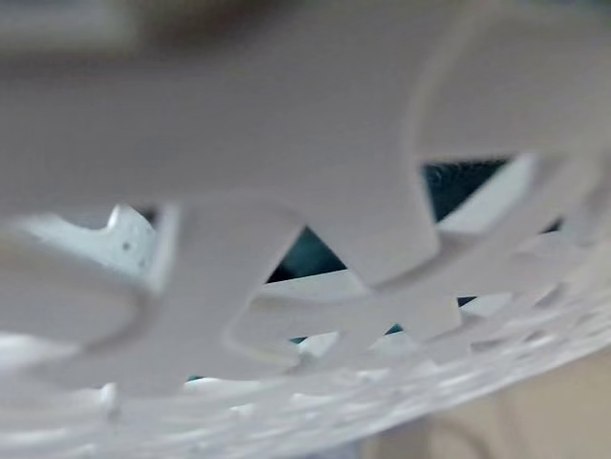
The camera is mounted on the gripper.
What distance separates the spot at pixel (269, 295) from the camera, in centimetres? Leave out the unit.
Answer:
7
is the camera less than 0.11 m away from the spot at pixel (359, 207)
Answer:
Yes
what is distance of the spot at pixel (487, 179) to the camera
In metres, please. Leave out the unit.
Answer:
0.07
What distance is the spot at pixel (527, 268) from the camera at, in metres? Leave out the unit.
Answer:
0.08
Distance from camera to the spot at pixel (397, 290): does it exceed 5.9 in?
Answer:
No
